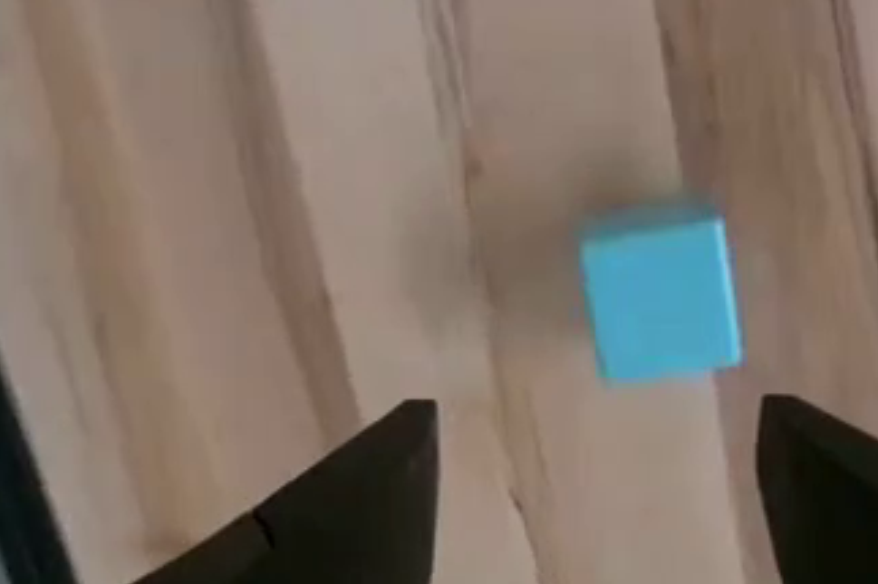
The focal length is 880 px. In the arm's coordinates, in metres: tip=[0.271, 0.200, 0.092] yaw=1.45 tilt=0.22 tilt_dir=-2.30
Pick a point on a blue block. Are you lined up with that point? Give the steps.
Blue block: pixel (656, 253)
Where the gripper would land: (644, 295)
Gap right in the image ≈ 0.002 m
Gap up in the image ≈ 0.008 m
Image right, in the arm's axes = (cos(yaw), sin(yaw)) = (cos(1.45), sin(1.45)) = (0.121, 0.993)
Image up, in the arm's axes = (-sin(yaw), cos(yaw)) = (-0.993, 0.121)
Move = gap right * image right + gap up * image up = 0.002 * (0.121, 0.993) + 0.008 * (-0.993, 0.121) = (-0.008, 0.003) m
Goal = tip + move = (0.271, 0.200) + (-0.008, 0.003) = (0.263, 0.203) m
Distance to move = sqrt((-0.008)^2 + 0.003^2) = 0.009 m
Lined up (within 0.02 m)? 0.009 < 0.02, so yes
